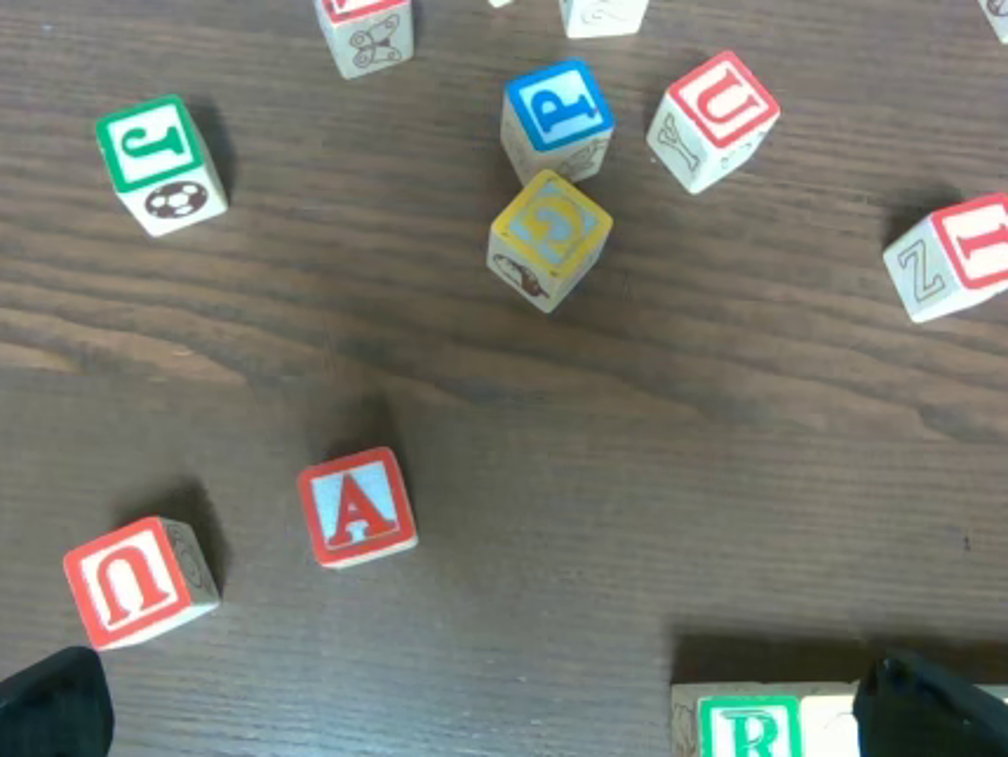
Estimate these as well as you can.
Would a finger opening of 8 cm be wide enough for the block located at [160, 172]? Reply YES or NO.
YES
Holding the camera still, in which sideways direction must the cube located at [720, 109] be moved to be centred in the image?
Left
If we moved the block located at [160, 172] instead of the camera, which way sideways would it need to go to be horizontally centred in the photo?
Right
